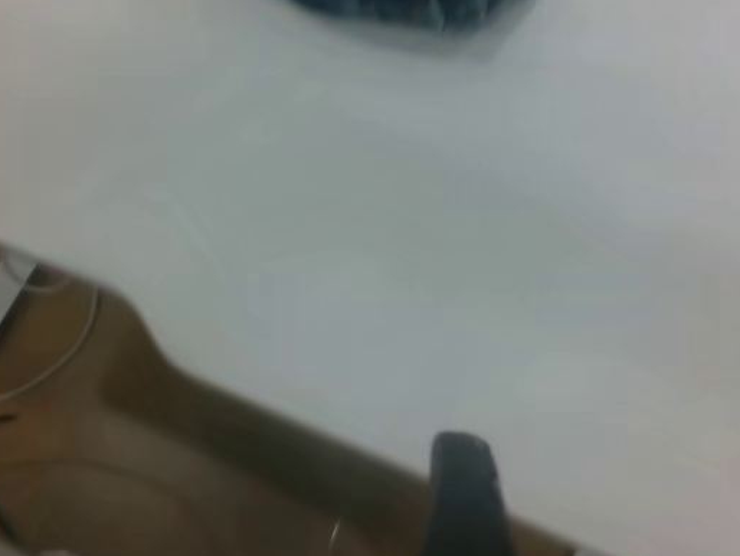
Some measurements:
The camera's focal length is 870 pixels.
how far away is point [406, 359] from the camera in this shot
A rough figure will do. -> Maybe 42 centimeters.
If you measured from the camera, would point [673, 536] or point [631, 35] be closer? -> Point [673, 536] is closer.
Any idea how far point [406, 359] is from point [673, 536]? A rough figure will do. -> I'd say 14 centimeters.
From this vantage point, how far off is point [475, 405]? A rough figure will do. -> Looks like 41 centimeters.
